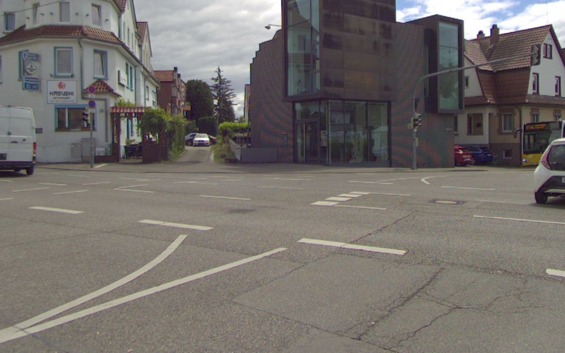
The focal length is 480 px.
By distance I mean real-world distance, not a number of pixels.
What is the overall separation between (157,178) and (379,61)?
1856cm

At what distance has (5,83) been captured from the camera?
2963 centimetres

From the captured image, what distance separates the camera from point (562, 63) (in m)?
42.8

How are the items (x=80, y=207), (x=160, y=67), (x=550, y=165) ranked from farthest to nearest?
(x=160, y=67) → (x=550, y=165) → (x=80, y=207)

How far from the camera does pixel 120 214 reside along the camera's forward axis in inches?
331

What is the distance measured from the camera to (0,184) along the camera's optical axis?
499 inches

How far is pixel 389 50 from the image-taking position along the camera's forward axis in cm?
2906

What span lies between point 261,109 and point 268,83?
1.74m

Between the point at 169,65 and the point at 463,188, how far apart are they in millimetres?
63176

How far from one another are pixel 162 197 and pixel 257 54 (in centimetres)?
2249

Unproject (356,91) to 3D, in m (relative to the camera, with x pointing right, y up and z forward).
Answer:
(4.19, 4.67, 27.58)

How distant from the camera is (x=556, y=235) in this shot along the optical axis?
23.7 ft

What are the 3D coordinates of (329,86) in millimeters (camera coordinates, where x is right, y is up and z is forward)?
(2532, 4785, 26435)

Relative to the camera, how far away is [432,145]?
108 feet

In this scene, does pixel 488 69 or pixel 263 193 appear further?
pixel 488 69

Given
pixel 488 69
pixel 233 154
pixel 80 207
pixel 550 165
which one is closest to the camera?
pixel 80 207

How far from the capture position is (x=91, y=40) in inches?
1127

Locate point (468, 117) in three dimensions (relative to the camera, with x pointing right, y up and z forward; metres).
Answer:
(15.79, 4.90, 42.03)

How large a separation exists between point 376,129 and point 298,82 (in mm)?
25935

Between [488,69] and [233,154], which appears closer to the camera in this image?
[233,154]

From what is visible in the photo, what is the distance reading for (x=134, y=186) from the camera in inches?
488

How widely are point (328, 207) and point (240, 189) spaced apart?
3.22m

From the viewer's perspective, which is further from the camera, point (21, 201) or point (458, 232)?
point (21, 201)
